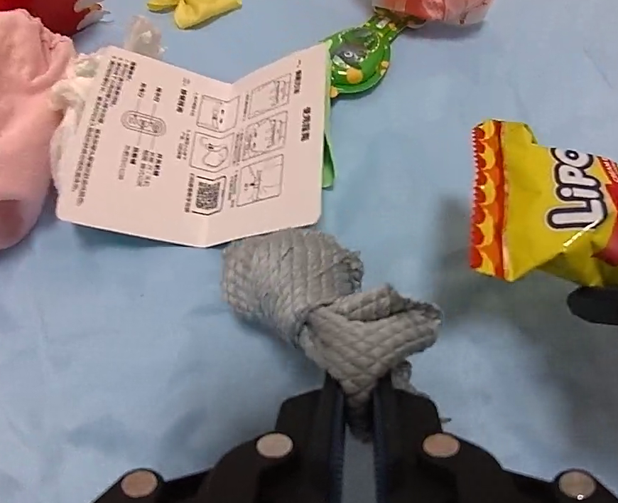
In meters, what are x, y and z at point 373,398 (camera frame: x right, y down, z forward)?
(0.015, 0.035, 0.098)

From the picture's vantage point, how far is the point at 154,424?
15.6 centimetres

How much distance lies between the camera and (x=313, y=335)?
0.117m

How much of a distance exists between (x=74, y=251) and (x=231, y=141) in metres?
0.091

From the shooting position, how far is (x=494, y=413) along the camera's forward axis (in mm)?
156

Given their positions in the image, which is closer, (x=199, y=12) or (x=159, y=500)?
(x=159, y=500)

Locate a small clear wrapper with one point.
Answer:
[142,37]

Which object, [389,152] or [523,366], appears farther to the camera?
[389,152]

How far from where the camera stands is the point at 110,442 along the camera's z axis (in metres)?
0.152

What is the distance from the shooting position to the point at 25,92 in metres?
0.172

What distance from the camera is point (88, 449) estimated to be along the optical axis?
0.150 meters

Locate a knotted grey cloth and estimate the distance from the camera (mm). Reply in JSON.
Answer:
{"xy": [334, 304], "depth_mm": 116}

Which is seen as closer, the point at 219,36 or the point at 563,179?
the point at 563,179

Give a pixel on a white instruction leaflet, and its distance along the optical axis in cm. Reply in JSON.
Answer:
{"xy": [199, 162], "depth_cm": 19.6}

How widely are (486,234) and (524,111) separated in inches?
5.97

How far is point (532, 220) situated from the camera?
114 millimetres

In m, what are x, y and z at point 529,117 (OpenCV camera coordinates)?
(0.127, -0.079, 0.223)

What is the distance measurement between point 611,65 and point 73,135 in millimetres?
354

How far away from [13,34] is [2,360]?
0.160 m

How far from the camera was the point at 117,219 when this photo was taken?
0.172 m
